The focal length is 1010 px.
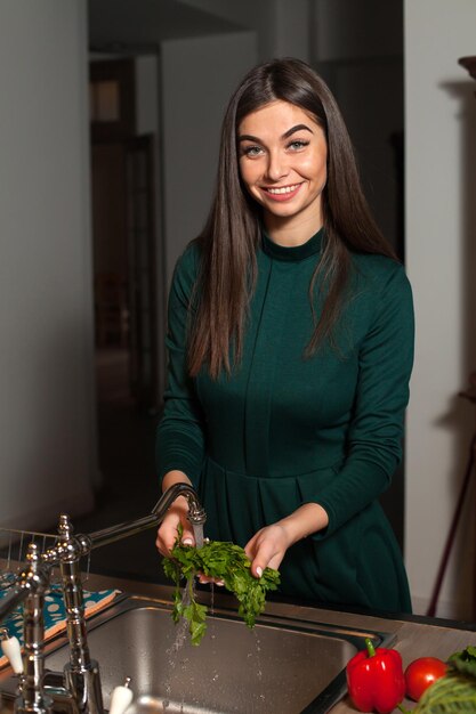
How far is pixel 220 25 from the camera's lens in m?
7.07

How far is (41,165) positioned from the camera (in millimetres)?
5230

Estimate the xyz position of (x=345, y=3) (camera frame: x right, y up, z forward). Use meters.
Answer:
(0.78, 2.55, 7.28)

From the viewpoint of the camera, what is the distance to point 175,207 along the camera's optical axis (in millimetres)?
7676

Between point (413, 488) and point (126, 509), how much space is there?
7.07ft

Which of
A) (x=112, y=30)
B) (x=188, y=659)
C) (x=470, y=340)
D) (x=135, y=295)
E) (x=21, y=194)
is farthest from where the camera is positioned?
(x=135, y=295)

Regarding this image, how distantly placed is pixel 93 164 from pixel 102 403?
19.9 ft

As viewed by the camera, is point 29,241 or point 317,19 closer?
point 29,241

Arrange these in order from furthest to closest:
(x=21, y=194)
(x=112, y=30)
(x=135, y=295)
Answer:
(x=135, y=295)
(x=112, y=30)
(x=21, y=194)

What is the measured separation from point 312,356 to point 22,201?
11.5ft

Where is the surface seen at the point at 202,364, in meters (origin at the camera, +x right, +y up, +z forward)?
(-0.07, -0.01, 1.96)

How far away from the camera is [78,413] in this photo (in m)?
5.61

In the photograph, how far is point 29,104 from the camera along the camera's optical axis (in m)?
5.13

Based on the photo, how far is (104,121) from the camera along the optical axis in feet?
30.8

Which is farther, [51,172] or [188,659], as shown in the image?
[51,172]

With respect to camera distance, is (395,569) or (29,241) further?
(29,241)

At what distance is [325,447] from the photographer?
6.34 ft

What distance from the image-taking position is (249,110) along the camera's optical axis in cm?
181

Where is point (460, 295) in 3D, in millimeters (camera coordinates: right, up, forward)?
(836, 229, 3779)

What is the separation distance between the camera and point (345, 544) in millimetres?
1952

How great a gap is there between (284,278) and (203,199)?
5.68 metres

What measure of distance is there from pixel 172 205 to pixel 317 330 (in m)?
5.93

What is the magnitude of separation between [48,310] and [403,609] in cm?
355
